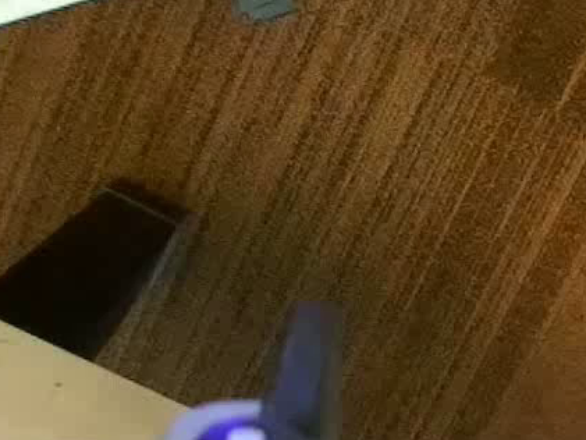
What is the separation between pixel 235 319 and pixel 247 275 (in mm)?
62

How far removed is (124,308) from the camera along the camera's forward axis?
1011mm

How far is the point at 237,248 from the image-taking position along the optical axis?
1303mm

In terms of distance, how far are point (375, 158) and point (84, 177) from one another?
35.8 cm

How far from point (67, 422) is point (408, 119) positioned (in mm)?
673

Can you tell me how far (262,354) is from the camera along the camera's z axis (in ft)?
4.386

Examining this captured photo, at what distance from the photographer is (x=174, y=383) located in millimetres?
1358

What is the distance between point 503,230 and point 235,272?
342 mm

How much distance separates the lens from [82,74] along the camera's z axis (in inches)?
49.82

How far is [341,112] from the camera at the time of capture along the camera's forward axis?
1247mm

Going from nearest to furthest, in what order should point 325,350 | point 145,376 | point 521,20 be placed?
point 325,350 < point 521,20 < point 145,376

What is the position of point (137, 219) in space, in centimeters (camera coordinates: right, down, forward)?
(-17.2, -0.1, 117.8)

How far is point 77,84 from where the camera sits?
4.162ft

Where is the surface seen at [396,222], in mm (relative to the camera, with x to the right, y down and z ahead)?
(130, 3, 1276)

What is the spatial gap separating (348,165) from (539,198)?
0.793 feet

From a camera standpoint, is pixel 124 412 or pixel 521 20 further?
pixel 521 20

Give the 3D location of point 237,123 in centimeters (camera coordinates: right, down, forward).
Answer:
(-6.5, -11.8, 126.3)

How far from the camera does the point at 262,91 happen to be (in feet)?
4.104

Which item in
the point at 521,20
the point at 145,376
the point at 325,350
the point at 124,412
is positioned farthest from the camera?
the point at 145,376

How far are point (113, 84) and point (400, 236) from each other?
0.394 meters

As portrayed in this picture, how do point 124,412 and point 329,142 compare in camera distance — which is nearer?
point 124,412

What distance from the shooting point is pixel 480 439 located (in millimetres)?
1339
